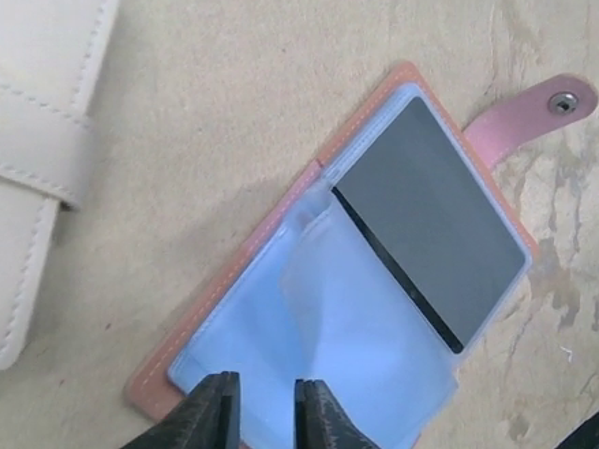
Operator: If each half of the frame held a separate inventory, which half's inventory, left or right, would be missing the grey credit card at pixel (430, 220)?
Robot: left
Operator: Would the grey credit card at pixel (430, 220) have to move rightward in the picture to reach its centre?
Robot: no
